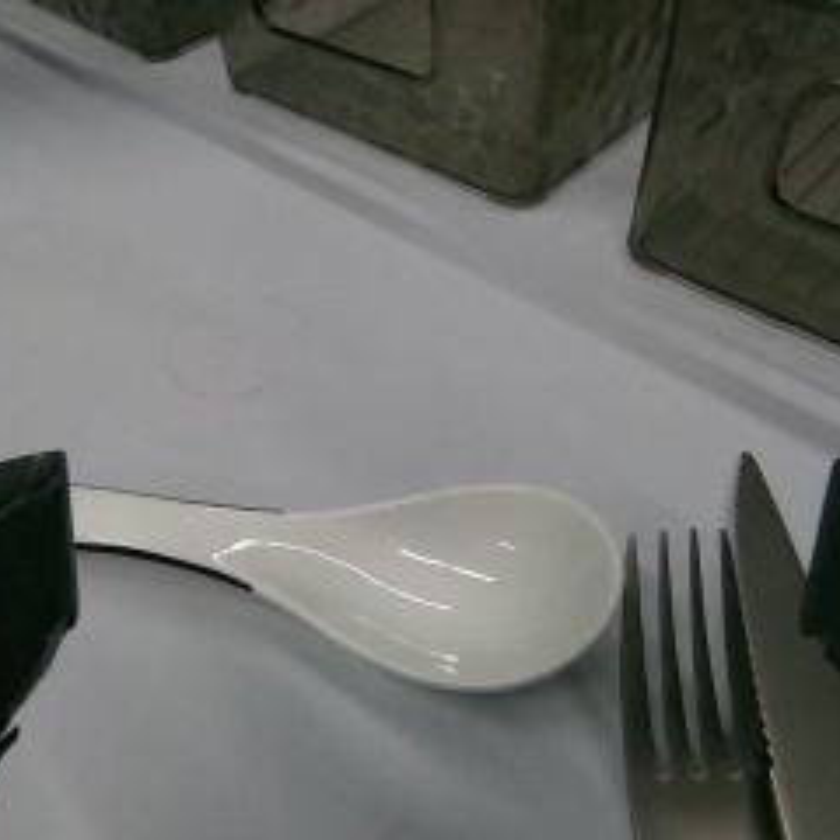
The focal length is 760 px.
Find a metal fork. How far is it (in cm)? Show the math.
Location: (698, 789)
Endpoints: (620, 700), (751, 681)
Apparent span = √((751 − 620)² + (700 − 681)²) = 132 px
True span ≈ 2.3 cm
Depth = focal length × true span / apparent span = 760 × 2.3 / 132 = 13.2 cm
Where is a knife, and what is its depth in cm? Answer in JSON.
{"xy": [831, 785], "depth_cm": 12.1}
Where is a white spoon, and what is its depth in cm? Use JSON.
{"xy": [460, 582], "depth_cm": 14.7}
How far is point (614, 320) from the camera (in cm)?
19.8
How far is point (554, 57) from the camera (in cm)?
20.5
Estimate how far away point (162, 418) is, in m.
0.194
